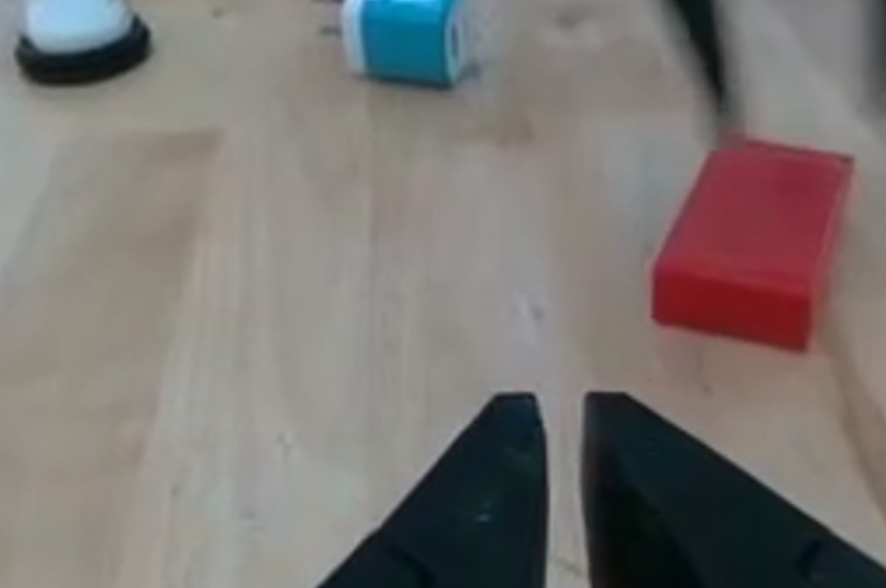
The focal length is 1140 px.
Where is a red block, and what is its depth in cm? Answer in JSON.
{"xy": [754, 239], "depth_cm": 25.1}
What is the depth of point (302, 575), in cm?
20.1
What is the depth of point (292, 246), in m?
0.289
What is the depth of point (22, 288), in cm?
28.1
